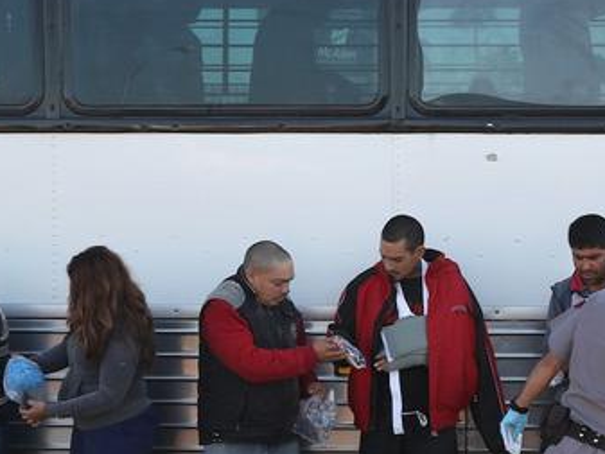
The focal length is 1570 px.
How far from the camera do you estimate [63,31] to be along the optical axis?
745 centimetres

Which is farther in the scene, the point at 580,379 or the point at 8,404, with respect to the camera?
the point at 8,404

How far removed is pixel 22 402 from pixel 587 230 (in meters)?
2.58

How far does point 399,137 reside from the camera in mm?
7278

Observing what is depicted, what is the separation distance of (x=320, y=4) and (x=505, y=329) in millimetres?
1733

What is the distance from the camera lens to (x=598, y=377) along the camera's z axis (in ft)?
17.6

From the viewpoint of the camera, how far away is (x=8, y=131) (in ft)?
24.5

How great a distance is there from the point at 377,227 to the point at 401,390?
2.70ft

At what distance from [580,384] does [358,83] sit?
2336 mm

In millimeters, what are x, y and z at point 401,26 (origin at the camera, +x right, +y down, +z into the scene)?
(455, -927, 7260)

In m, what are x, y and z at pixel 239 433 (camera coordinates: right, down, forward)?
(-0.27, 0.90, 6.93)

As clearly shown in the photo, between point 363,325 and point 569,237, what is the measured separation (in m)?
1.00

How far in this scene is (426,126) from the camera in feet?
23.8

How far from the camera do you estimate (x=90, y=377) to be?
6922 millimetres

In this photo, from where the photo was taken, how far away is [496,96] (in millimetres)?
7217

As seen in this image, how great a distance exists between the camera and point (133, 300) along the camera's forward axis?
6.89m

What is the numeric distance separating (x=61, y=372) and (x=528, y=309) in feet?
7.34

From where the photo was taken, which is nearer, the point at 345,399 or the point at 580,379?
the point at 580,379

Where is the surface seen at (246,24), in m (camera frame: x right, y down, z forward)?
(-0.26, -0.94, 7.36)

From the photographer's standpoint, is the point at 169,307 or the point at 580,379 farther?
the point at 169,307

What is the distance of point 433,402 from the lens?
690 centimetres
